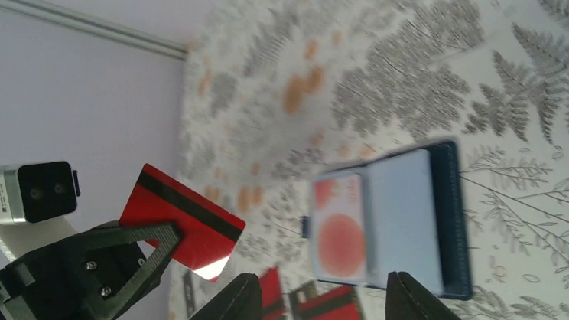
### From the camera's view, does the card holder seen at <444, 158> sit to the right or to the left of the red card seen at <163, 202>?
right

### i'm wondering: would 300 mm forward take the fingertips past the card holder seen at <444, 158>? Yes or no?
yes

